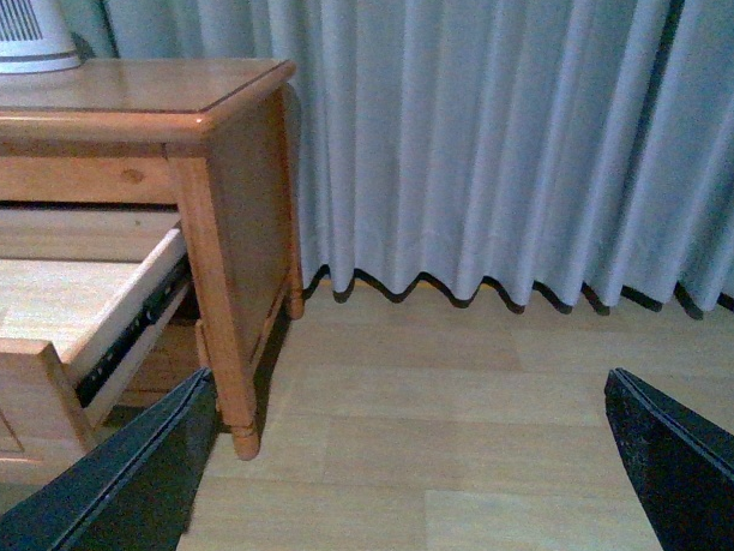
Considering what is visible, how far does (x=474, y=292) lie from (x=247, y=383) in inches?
23.46

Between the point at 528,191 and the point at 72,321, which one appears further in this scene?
the point at 528,191

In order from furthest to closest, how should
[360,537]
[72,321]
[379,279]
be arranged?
[379,279] > [360,537] > [72,321]

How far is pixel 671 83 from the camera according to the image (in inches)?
29.68

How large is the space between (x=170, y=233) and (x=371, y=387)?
471 millimetres

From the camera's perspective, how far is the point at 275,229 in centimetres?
76.2

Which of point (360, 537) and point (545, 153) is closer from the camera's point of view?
point (360, 537)

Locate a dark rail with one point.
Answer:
[130, 328]

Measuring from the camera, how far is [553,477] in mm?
677

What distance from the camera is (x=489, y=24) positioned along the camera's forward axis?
0.766m

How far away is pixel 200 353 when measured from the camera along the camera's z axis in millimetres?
577

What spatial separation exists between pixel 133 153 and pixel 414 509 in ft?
1.800

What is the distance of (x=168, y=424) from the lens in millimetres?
81

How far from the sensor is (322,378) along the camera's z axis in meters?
0.859

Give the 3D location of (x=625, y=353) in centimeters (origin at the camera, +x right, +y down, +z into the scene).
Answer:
(49.4, 14.9, 90.4)

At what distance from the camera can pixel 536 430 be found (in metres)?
0.750

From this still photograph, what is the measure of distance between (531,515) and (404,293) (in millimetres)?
560

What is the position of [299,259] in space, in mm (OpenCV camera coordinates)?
(-136, -31, 958)
